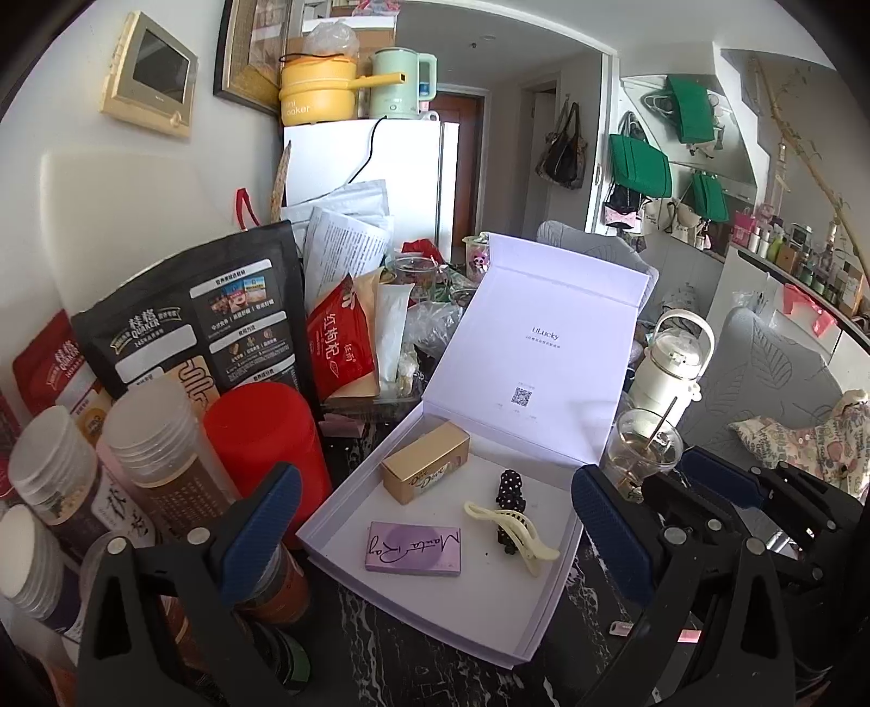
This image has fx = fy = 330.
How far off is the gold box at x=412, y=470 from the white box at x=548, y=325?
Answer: about 9.6 inches
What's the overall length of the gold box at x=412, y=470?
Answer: about 4.3 inches
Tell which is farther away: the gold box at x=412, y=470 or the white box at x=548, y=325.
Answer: the white box
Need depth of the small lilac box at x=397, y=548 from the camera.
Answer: about 11.2 inches
